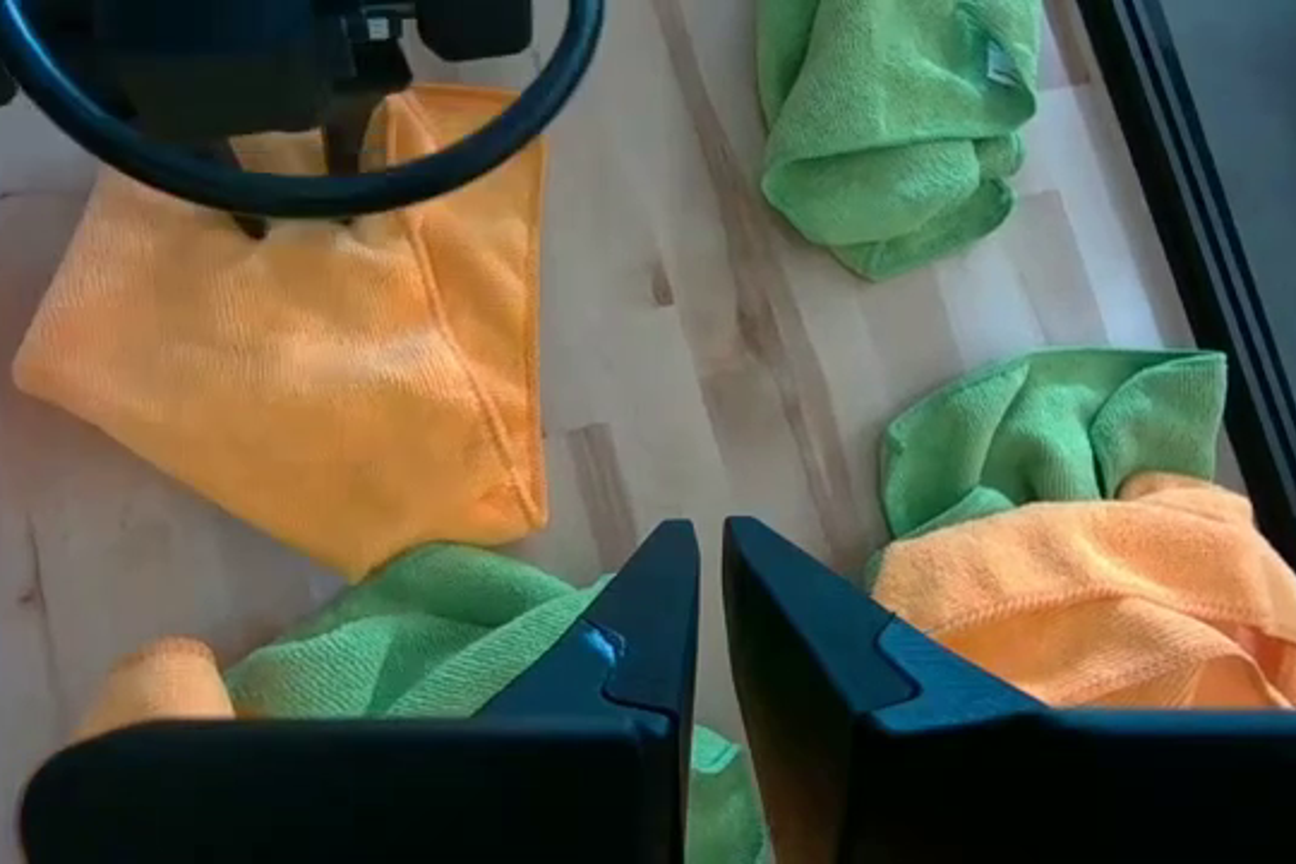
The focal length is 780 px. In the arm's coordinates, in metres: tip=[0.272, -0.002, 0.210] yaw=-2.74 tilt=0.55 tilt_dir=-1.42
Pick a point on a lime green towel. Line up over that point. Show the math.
Lime green towel: pixel (1069, 418)
Spot straight below the gripper: (596, 562)
Gap right in the picture ≈ 0.223 m
Gap up in the picture ≈ 0.067 m
Picture right, in the arm's axes = (cos(yaw), sin(yaw)) = (cos(-2.74), sin(-2.74)) = (-0.920, -0.391)
Picture up, in the arm's axes = (-sin(yaw), cos(yaw)) = (0.391, -0.920)
Move = gap right · picture right + gap up · picture up = 0.223 · (-0.920, -0.391) + 0.067 · (0.391, -0.920) = (-0.179, -0.149) m
Target = tip + move = (0.272, -0.002) + (-0.179, -0.149) = (0.093, -0.151) m
Length of the move = √((-0.179)² + (-0.149)²) = 0.233 m
Lined up before moving (within 0.02 m)? 0.233 ≥ 0.02, so no
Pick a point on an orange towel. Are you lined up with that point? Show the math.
Orange towel: pixel (301, 363)
Spot straight below the gripper: (596, 562)
Gap right in the picture ≈ -0.111 m
Gap up in the picture ≈ 0.070 m
Picture right, in the arm's axes = (cos(yaw), sin(yaw)) = (cos(-2.74), sin(-2.74)) = (-0.920, -0.391)
Picture up, in the arm's axes = (-sin(yaw), cos(yaw)) = (0.391, -0.920)
Move = gap right · picture right + gap up · picture up = -0.111 · (-0.920, -0.391) + 0.070 · (0.391, -0.920) = (0.129, -0.021) m
Target = tip + move = (0.272, -0.002) + (0.129, -0.021) = (0.401, -0.023) m
Length of the move = √(0.129² + (-0.021)²) = 0.131 m
Lined up (within 0.02 m)? 0.131 ≥ 0.02, so no
